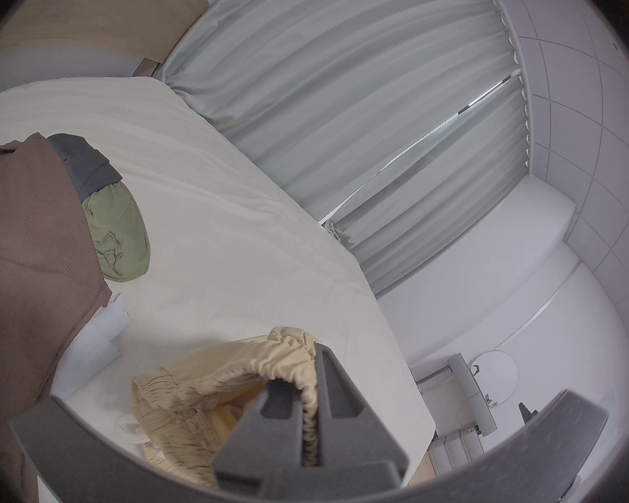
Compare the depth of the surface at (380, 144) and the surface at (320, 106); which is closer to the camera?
Comparing the surface at (380, 144) with the surface at (320, 106), the nearer to the camera is the surface at (320, 106).

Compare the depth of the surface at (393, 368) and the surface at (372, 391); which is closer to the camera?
Comparing the surface at (393, 368) with the surface at (372, 391), the nearer to the camera is the surface at (372, 391).

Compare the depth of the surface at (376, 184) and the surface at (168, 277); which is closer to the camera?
Comparing the surface at (376, 184) with the surface at (168, 277), the nearer to the camera is the surface at (168, 277).

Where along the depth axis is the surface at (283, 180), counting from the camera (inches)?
From the lens, the surface at (283, 180) is about 45.6 inches away.

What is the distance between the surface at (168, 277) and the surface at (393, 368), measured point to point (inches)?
The straight-line distance between the surface at (168, 277) and the surface at (393, 368) is 36.0 inches.

